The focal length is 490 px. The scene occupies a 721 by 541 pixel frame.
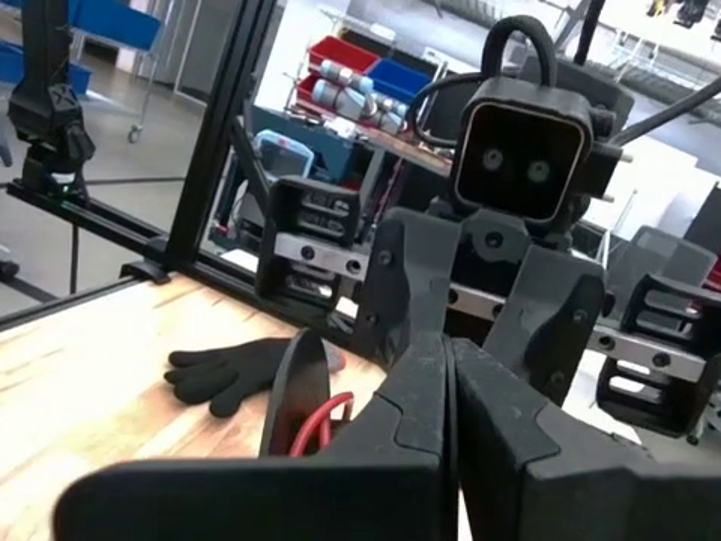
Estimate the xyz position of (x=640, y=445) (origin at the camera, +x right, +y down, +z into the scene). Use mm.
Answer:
(432, 270, 709)

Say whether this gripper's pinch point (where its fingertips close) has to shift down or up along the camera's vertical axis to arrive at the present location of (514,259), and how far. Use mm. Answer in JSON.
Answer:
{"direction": "up", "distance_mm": 24}

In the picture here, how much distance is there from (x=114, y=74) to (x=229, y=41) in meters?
5.272

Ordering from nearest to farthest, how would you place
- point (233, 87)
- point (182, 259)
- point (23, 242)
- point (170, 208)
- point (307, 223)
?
point (307, 223) → point (233, 87) → point (182, 259) → point (23, 242) → point (170, 208)

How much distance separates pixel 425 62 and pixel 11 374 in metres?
4.603

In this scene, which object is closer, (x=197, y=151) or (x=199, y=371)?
(x=199, y=371)

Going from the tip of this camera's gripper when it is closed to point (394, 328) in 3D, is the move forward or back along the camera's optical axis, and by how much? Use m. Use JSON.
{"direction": "forward", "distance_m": 0.070}

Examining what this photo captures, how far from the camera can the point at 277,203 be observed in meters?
0.203

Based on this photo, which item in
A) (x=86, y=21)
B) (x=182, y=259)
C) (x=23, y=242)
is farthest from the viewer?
(x=86, y=21)

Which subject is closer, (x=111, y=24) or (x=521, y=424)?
(x=521, y=424)

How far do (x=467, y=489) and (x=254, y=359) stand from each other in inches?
18.91

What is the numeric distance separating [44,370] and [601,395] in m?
0.451

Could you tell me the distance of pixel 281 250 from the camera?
0.677 ft

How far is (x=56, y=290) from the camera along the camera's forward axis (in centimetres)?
192.7

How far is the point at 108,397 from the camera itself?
0.439m

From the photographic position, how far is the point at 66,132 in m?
0.745

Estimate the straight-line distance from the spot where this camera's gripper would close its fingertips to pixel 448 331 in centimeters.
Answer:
9.0

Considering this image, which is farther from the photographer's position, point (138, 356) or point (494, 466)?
point (138, 356)

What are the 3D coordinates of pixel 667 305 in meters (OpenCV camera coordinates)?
(0.118, 0.014, 0.176)

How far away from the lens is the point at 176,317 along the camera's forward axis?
60.4cm

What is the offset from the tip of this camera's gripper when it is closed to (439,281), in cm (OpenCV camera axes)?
(0.8, -1.5, 6.2)

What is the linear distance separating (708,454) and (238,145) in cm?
331.4

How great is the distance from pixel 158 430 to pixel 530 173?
37.6 centimetres

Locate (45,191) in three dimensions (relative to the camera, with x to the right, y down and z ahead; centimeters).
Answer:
(-46.0, -11.6, 74.9)

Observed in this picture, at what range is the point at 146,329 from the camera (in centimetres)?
55.8

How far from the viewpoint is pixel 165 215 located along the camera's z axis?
10.154 feet

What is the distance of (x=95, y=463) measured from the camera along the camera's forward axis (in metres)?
0.370
